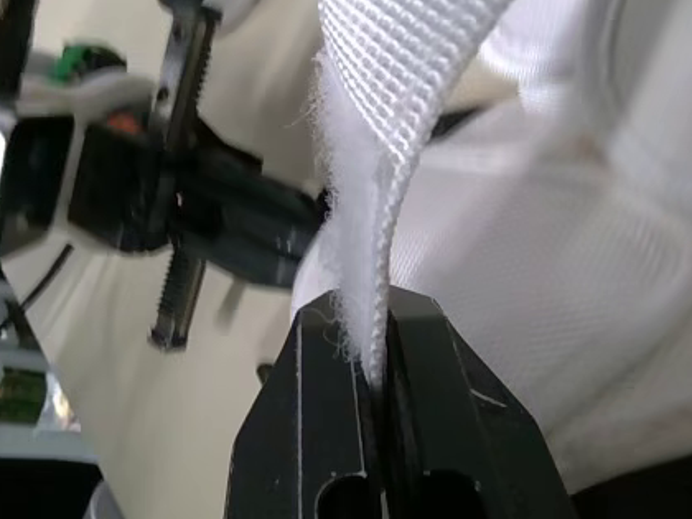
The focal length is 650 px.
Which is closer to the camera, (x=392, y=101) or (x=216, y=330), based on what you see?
(x=392, y=101)

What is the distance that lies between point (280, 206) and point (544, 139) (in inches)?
3.29

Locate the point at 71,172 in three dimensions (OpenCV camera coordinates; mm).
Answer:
(-87, -27, 199)

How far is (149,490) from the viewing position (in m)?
0.258

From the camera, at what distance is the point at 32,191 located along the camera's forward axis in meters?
0.180

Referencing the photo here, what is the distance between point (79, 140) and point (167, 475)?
0.134m

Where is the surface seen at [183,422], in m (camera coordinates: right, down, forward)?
(-0.065, 0.065, 0.253)

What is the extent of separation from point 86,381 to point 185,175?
158 mm

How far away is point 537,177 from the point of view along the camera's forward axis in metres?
0.135

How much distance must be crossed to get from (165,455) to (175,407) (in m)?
0.019

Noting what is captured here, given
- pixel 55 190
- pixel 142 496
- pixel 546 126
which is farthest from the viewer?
pixel 142 496

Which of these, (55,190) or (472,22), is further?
(55,190)

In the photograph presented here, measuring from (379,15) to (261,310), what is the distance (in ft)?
0.564

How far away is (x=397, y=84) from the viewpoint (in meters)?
0.074

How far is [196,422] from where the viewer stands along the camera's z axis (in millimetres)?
247

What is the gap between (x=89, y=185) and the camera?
203 millimetres

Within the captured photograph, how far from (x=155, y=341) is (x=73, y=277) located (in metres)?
0.145

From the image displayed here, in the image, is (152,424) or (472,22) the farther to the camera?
(152,424)

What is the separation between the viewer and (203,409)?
0.809 feet

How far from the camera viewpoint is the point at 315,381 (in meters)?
0.069

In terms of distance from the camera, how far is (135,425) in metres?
0.275

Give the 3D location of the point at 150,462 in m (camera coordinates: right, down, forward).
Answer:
(-0.081, 0.084, 0.262)

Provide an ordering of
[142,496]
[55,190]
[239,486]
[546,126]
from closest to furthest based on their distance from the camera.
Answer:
[239,486] → [546,126] → [55,190] → [142,496]
